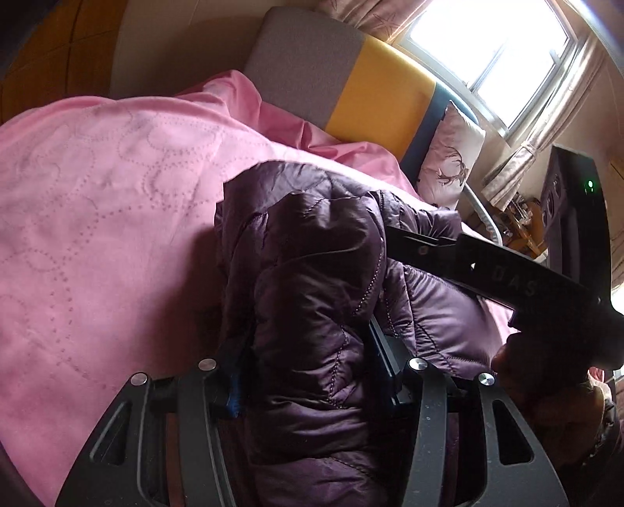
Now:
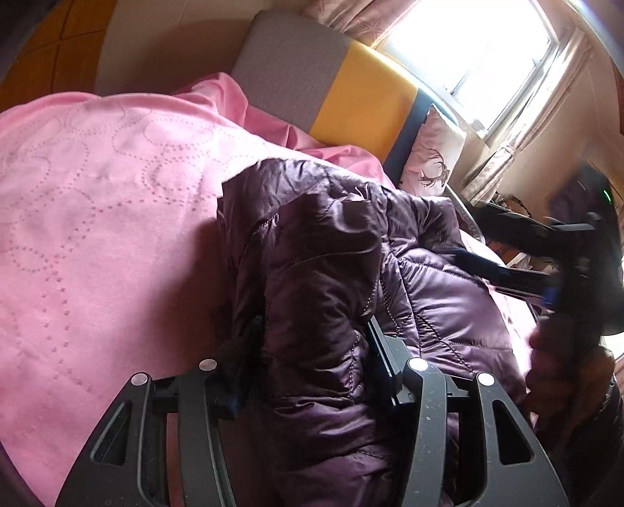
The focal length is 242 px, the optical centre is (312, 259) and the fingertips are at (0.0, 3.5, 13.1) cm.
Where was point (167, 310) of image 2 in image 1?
[161, 312]
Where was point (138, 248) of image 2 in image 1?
[135, 252]
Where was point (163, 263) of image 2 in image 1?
[156, 267]
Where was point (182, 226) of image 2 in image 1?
[175, 231]
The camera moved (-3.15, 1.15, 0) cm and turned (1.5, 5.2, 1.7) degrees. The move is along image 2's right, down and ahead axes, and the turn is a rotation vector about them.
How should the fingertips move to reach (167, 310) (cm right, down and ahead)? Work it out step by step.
Same point in image 1: (161, 312)
Lens distortion: too large to triangulate
Depth ≈ 13.5 cm
Right of the camera ≈ -9.5 cm
Down from the camera ≈ 3.3 cm
From the fingertips = (right, down, depth) − fingertips = (-9.5, 3.3, 13.5) − (0.0, 3.5, 13.1) = (-9.5, -0.2, 0.4) cm
Between the fingers? no
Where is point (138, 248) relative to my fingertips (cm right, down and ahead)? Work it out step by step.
Same point in image 1: (135, 252)
Lens distortion: too large to triangulate
Depth ≈ 14.9 cm
Right of the camera ≈ -13.2 cm
Down from the camera ≈ -0.9 cm
From the fingertips = (right, down, depth) − fingertips = (-13.2, -0.9, 14.9) − (0.0, 3.5, 13.1) = (-13.2, -4.4, 1.8) cm
Between the fingers? no
